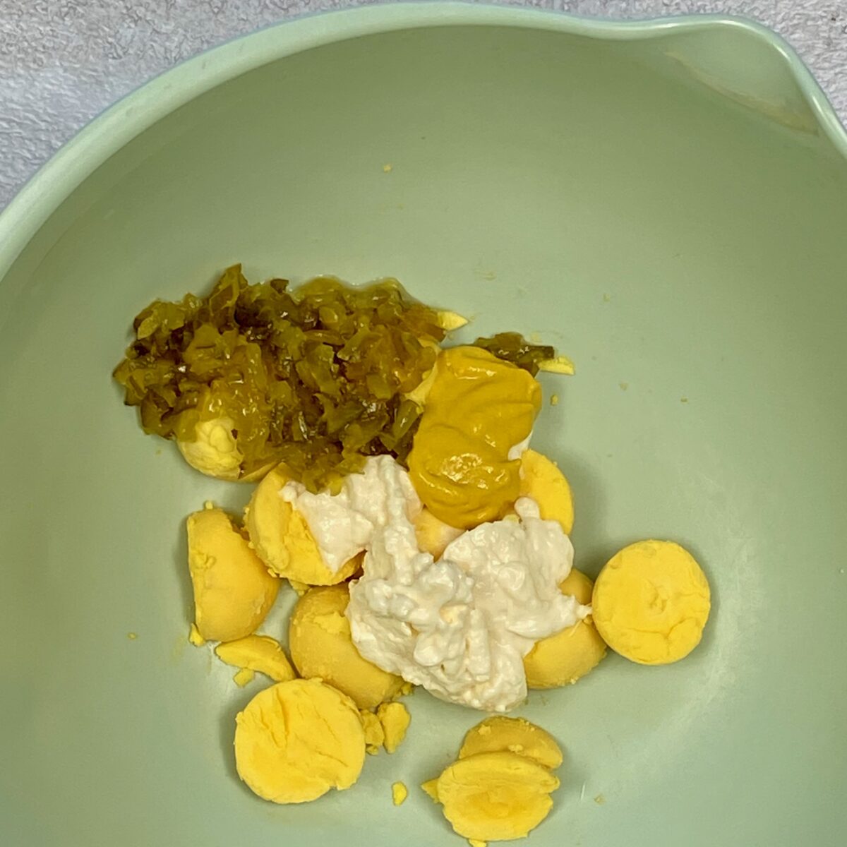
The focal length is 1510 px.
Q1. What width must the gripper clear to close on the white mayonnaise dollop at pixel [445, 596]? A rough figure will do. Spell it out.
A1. Six centimetres

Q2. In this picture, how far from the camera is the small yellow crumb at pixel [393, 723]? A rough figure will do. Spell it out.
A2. Forty-one centimetres

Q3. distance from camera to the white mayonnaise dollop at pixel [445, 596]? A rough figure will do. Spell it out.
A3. Thirty-eight centimetres

